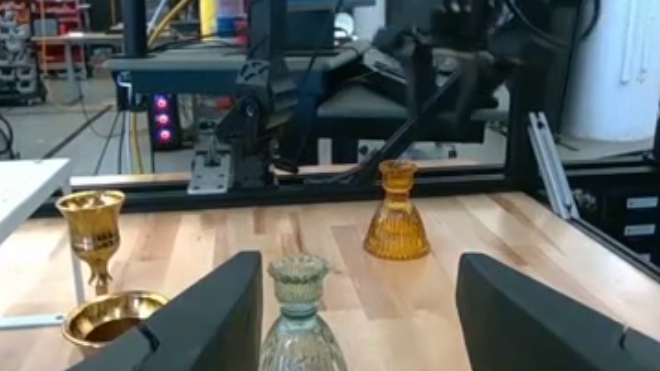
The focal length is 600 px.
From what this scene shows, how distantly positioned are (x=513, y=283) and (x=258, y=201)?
683mm

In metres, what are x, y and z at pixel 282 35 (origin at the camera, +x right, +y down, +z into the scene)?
(-0.057, -0.177, 0.698)

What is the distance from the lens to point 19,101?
366.5cm

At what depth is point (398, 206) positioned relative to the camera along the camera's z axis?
2.025 ft

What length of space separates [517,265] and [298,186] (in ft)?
0.997

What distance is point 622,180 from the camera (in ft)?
3.009

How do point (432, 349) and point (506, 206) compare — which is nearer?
point (432, 349)

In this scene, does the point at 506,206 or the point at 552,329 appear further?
the point at 506,206

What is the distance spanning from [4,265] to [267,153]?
331mm

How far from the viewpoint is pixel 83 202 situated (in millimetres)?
347

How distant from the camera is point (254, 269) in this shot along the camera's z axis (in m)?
0.097

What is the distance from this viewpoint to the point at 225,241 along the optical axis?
64.6 cm

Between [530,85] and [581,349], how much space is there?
0.767 metres

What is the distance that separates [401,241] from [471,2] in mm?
250

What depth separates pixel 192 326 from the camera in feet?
0.245

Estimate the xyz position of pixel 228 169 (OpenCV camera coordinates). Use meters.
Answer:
(-0.137, -0.021, 0.802)

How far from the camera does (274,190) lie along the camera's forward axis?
2.543 ft

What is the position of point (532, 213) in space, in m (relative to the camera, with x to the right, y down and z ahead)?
(0.243, 0.034, 0.727)

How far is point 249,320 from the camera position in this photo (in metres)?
0.090

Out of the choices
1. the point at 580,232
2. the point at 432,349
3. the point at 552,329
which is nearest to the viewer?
the point at 552,329

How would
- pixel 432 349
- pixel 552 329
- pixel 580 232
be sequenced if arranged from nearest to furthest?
pixel 552 329 → pixel 432 349 → pixel 580 232

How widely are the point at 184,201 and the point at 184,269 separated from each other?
0.611 ft
